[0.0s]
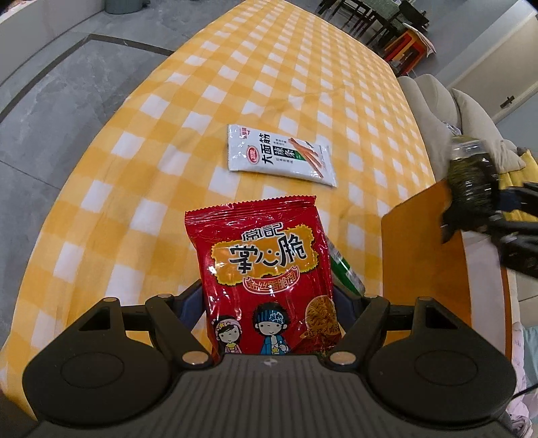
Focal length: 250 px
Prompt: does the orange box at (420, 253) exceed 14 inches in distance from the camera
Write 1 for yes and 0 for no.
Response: 0

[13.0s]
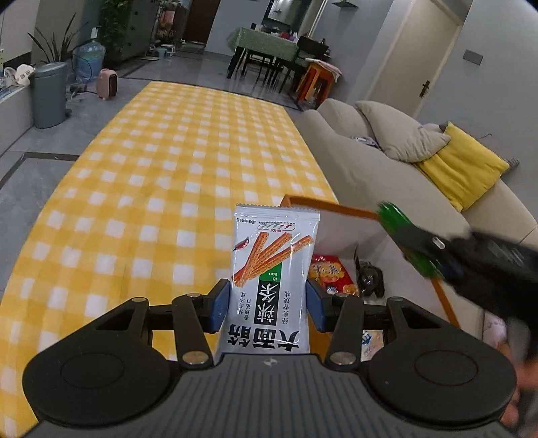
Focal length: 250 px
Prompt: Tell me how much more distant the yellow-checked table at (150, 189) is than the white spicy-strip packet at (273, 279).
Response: about 10.4 inches

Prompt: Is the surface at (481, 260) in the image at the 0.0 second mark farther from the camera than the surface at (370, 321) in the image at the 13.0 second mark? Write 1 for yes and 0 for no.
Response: 1

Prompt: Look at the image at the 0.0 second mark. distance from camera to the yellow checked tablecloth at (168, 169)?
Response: about 8.7 inches

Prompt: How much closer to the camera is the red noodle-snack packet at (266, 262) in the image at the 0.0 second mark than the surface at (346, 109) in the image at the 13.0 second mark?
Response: 39.1 inches

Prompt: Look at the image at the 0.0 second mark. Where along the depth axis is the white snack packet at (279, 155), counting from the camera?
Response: about 10.8 inches

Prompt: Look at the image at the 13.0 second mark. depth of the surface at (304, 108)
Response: about 106.4 inches

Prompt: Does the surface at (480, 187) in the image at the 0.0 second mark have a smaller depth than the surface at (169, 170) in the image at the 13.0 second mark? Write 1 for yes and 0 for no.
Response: 1

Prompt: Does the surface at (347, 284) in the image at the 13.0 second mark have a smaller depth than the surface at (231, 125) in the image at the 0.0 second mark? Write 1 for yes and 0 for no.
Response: 0

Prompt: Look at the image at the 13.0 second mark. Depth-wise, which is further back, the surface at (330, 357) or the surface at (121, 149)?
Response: the surface at (121, 149)

